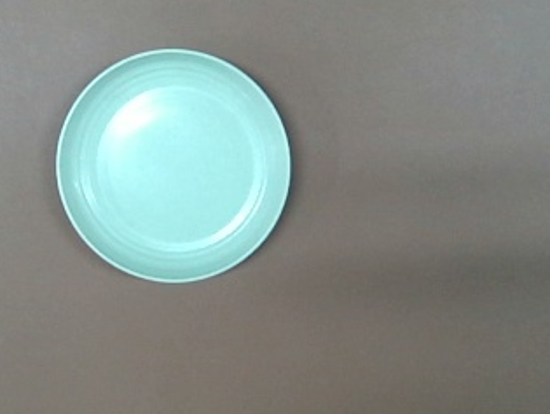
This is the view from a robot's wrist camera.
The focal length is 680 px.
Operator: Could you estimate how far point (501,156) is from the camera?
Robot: 24.6 inches
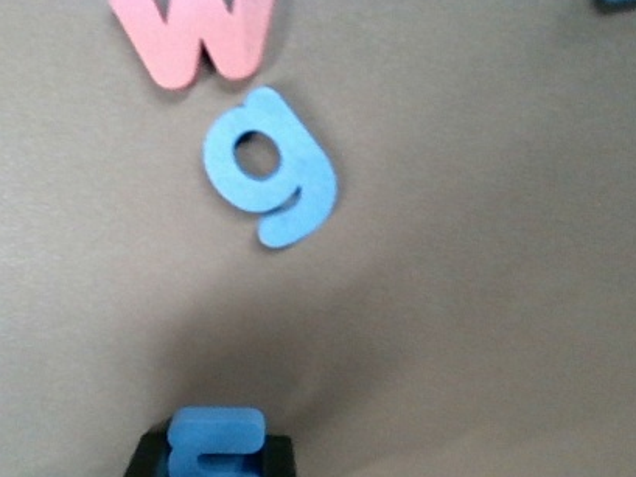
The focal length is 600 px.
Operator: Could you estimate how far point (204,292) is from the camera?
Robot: 5.7 inches
